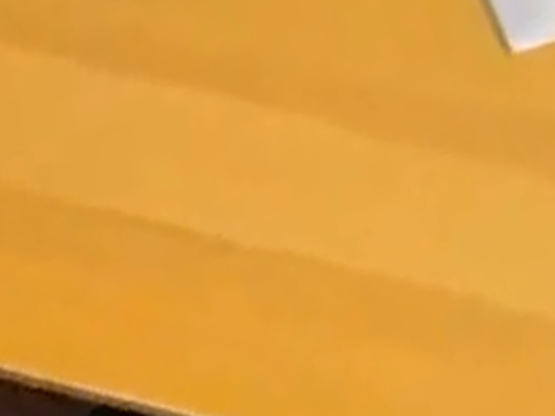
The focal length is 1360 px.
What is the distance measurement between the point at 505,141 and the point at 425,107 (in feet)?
0.09

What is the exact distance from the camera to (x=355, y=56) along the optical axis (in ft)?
1.44

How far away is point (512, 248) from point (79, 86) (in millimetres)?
144

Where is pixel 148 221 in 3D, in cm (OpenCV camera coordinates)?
(-4.0, 0.4, 42.3)

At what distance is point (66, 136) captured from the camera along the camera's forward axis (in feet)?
1.38

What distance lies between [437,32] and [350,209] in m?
0.07

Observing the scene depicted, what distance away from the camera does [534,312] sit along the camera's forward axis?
0.42m

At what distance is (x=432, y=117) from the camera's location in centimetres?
43.4

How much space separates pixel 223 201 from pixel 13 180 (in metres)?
0.07

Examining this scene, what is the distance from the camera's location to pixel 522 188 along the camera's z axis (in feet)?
1.41

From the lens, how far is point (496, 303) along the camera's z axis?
420mm

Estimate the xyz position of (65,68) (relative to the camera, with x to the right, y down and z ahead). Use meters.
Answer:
(-0.067, -0.044, 0.427)

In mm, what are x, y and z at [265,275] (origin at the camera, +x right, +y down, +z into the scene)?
(-4, 21, 423)

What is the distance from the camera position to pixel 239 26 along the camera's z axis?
43.8 cm

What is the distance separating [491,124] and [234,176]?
83mm

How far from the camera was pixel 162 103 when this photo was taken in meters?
0.43

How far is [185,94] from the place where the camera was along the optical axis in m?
0.43

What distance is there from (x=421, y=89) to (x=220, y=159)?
69 mm
